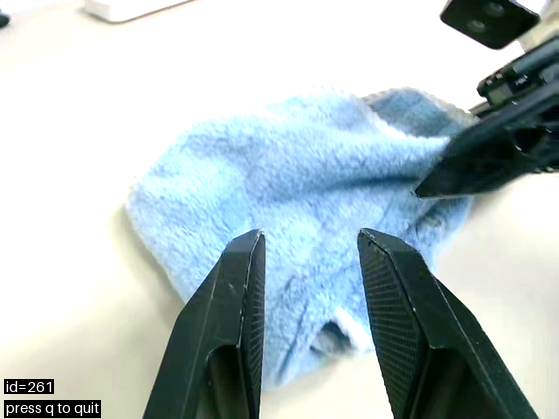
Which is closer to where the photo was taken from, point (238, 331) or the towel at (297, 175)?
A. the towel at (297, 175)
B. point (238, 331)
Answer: B. point (238, 331)
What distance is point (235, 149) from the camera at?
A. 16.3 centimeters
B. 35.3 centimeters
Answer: A. 16.3 centimeters
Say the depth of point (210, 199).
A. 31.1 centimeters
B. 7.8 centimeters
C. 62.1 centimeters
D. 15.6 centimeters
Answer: D. 15.6 centimeters
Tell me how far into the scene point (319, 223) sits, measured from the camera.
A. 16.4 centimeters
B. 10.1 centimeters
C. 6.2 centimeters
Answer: A. 16.4 centimeters
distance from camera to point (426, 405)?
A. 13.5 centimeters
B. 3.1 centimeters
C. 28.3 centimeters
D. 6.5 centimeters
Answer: D. 6.5 centimeters
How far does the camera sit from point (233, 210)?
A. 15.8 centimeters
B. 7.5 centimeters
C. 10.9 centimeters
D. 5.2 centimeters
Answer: A. 15.8 centimeters
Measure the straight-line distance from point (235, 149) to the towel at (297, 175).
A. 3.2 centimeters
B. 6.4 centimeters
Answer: A. 3.2 centimeters
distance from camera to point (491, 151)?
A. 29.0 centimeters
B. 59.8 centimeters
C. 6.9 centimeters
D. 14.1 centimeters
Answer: D. 14.1 centimeters
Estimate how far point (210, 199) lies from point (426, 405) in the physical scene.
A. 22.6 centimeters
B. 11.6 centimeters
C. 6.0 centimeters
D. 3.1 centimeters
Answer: B. 11.6 centimeters
